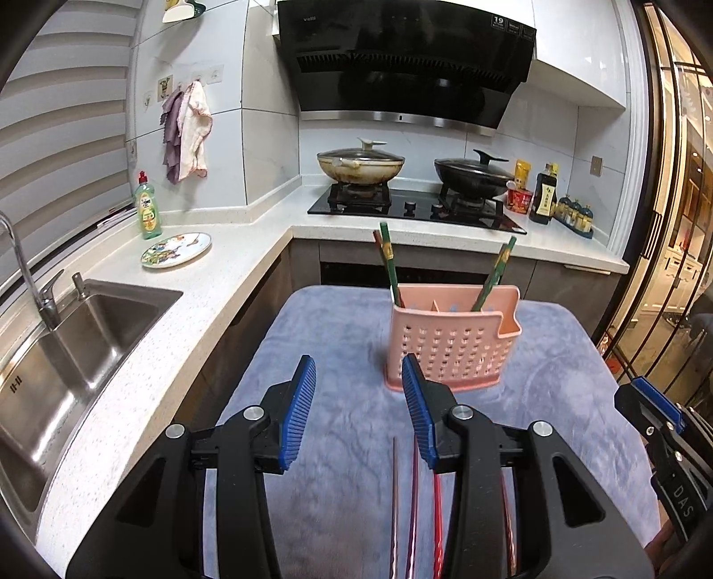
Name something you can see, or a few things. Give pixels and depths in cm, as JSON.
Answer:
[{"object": "blue-grey plush cloth", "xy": [339, 339], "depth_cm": 47.4}]

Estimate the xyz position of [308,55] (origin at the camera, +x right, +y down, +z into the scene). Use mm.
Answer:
(-177, -836, 706)

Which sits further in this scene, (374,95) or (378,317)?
(374,95)

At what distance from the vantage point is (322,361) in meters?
0.427

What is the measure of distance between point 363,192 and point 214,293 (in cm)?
70.6

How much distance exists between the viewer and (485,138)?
1.066 meters

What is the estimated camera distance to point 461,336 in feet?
1.048

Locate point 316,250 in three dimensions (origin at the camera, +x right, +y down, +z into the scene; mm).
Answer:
(-124, -116, 817)

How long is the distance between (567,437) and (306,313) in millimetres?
518

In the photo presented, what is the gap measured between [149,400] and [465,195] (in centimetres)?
107.6

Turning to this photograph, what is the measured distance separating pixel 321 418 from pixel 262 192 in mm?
764

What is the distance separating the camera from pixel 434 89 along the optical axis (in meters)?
0.869

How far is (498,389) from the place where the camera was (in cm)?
36.8

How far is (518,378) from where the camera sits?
38.2cm

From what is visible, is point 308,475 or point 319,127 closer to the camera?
point 308,475

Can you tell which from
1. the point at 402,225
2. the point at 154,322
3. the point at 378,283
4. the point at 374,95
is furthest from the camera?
the point at 374,95

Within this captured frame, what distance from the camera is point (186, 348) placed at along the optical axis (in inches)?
13.27

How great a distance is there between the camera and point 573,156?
1.012 meters
